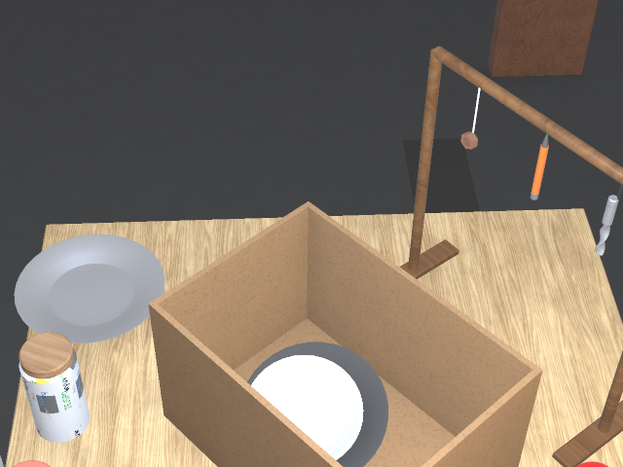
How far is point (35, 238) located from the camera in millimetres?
2982

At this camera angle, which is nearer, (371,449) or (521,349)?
(371,449)

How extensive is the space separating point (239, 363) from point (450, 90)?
84.15 inches

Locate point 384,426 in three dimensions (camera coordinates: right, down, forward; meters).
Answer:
(0.091, 0.240, 1.368)

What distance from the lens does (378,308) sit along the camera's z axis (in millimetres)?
1412

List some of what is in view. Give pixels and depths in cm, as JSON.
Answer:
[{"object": "pen", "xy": [539, 168], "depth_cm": 129.7}, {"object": "jar", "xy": [54, 386], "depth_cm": 133.1}]

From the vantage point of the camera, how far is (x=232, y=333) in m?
1.45

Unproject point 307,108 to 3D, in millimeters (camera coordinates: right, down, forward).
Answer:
(-14, -387, 3402)

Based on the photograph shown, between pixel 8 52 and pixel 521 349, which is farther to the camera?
pixel 8 52

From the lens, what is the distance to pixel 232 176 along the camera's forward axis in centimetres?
317.2

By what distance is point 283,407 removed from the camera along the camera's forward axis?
140.4 cm

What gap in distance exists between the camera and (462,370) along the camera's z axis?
1336 millimetres

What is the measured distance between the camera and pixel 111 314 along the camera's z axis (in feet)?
5.14

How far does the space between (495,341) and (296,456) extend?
0.867 feet

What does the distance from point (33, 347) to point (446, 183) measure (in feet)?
5.18

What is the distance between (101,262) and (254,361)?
0.981ft

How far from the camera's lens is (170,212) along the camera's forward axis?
3.06m

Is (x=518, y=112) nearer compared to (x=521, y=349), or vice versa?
(x=518, y=112)
